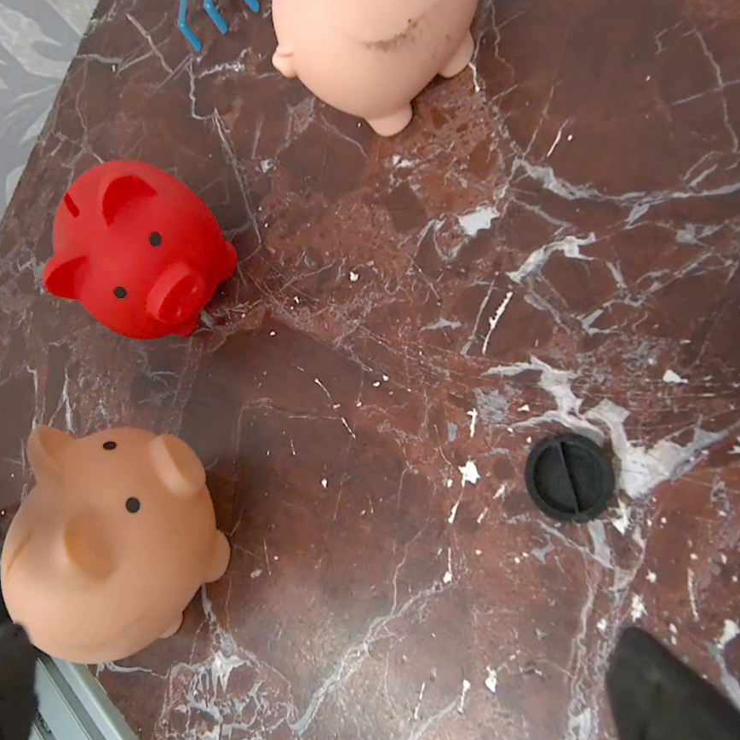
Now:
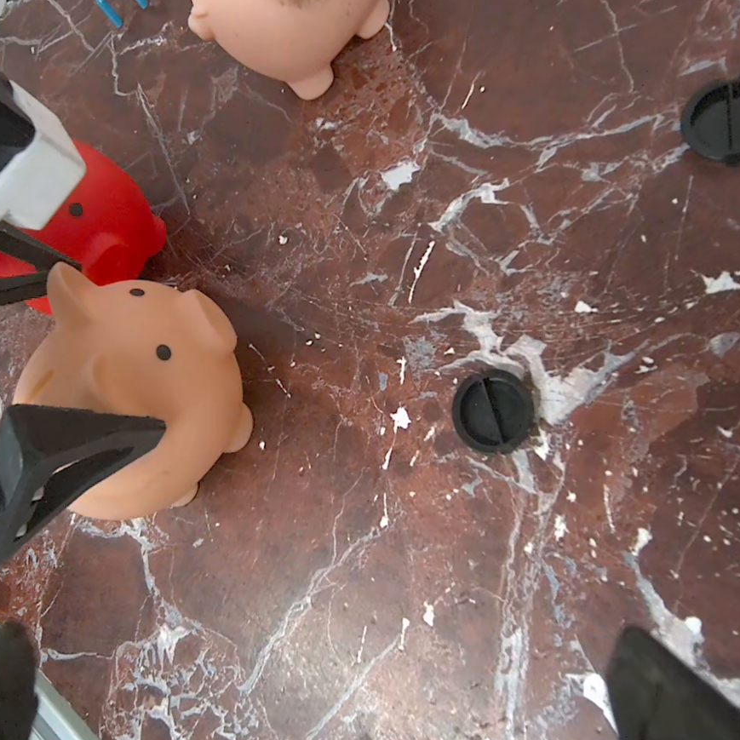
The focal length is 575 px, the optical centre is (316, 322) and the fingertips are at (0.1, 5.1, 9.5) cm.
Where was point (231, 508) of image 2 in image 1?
[290, 543]
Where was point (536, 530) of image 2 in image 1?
[611, 608]
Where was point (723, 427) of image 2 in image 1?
out of view
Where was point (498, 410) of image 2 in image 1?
[575, 476]
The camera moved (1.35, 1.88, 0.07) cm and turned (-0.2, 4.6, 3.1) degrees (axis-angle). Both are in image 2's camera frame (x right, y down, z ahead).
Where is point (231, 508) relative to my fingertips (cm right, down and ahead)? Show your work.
In image 1: (290, 543)
Lens distortion: small, but non-square pixels can throw off triangulation
Depth by eye ≈ 32.0 cm
Right of the camera ≈ -4.7 cm
Down from the camera ≈ 9.6 cm
Offset = (right, down, depth) - fingertips = (-4.7, 9.6, 32.0) - (0.1, 5.1, 9.5) = (-4.8, 4.5, 22.5) cm
Between the fingers? no
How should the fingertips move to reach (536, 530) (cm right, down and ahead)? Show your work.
In image 1: (611, 608)
Lens distortion: small, but non-square pixels can throw off triangulation
Depth by eye ≈ 24.0 cm
Right of the camera ≈ 9.2 cm
Down from the camera ≈ 8.1 cm
Offset = (right, down, depth) - fingertips = (9.2, 8.1, 24.0) - (0.1, 5.1, 9.5) = (9.1, 3.0, 14.5) cm
Between the fingers? no
